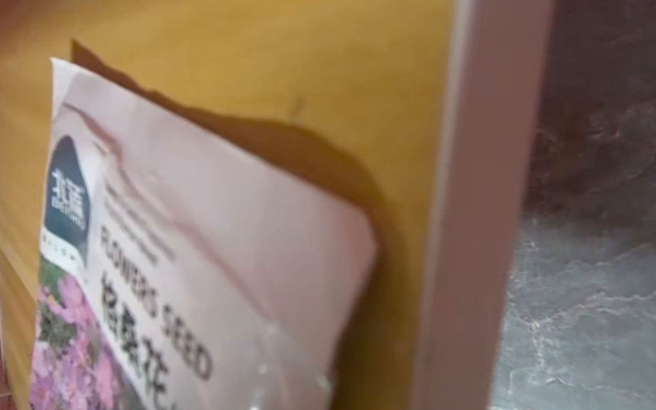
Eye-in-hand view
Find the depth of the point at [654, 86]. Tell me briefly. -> In this image, the depth of the point at [654, 86] is roughly 163 millimetres.
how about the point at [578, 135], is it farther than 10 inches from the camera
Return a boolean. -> false
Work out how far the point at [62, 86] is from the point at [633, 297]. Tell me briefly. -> Straight-line distance, the point at [62, 86] to the point at [633, 297]: 192 millimetres.
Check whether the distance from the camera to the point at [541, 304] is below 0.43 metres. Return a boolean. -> true
